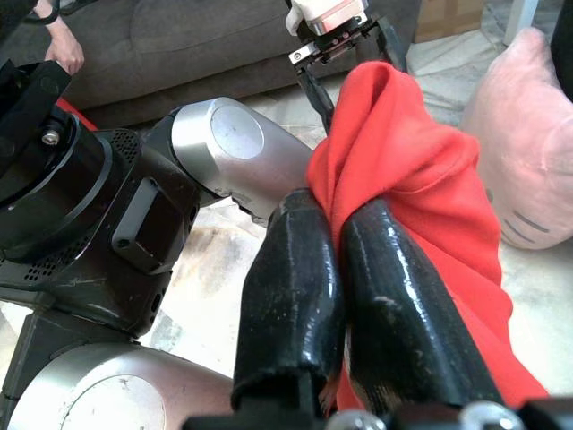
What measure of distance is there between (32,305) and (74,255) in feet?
0.124

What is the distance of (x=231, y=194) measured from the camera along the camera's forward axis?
29.2 centimetres

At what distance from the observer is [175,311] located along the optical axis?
2.943 ft

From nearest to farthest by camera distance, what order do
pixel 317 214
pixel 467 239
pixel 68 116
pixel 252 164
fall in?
pixel 317 214 → pixel 467 239 → pixel 68 116 → pixel 252 164

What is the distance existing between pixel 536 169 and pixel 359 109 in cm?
77.0

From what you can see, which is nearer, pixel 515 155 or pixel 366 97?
pixel 366 97

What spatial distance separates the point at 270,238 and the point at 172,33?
1.140 metres

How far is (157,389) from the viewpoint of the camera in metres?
0.171

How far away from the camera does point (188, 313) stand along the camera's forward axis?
2.903 ft

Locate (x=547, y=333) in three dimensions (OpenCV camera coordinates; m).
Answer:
(0.518, 0.245, 0.721)

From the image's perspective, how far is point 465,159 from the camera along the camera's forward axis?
0.096 meters

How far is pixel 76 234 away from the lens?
0.592 ft

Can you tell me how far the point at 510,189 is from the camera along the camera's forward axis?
2.506ft

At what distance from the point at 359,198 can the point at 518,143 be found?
0.803 m

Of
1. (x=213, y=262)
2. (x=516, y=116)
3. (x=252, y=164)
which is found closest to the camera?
(x=252, y=164)

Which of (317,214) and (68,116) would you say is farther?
(68,116)

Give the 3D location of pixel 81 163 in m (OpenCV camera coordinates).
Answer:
(-0.100, -0.023, 0.175)

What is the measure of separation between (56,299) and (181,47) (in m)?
1.029

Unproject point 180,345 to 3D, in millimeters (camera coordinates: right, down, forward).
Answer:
(-250, 313, 844)

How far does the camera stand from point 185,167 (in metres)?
0.263

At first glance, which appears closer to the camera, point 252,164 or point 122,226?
point 122,226

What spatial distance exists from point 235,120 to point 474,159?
8.11 inches

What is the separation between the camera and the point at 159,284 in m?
0.222
